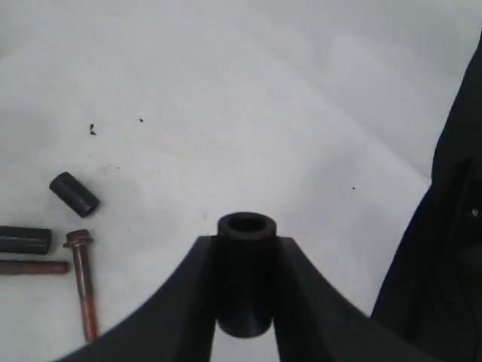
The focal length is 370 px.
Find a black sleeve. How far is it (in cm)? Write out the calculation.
Location: (245, 295)
Endpoints: (245, 213), (245, 338)
Size in pixels = 338 − 213 = 125 px
True size ≈ 3.6 cm
Depth = focal length × true size ÷ size in pixels = 370 × 3.6 ÷ 125 = 10.7 cm
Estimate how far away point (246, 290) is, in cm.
10.4
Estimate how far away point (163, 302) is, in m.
0.078
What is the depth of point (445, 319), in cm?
34.8
